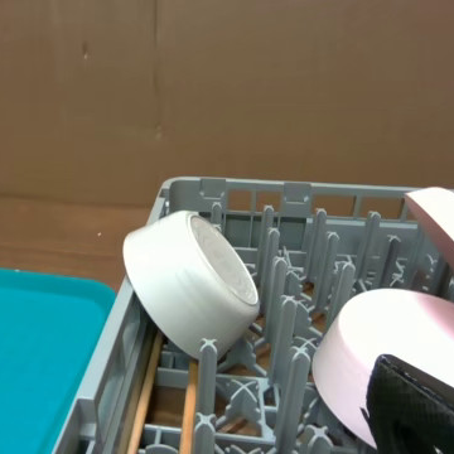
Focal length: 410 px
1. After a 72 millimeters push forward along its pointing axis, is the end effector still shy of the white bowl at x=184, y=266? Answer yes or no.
yes
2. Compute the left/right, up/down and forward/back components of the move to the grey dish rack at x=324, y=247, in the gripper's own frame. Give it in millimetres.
Using the gripper's own axes, the move from the fingertips to the grey dish rack at x=324, y=247 is 158 millimeters to the right, 127 millimeters down and 308 millimeters forward.
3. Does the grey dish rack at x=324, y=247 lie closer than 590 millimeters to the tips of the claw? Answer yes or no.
yes
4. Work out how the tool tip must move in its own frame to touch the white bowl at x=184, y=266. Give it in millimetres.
In the end effector's frame, the offset from the fingertips to the white bowl at x=184, y=266 is 8 millimeters to the right, 66 millimeters down and 163 millimeters forward.
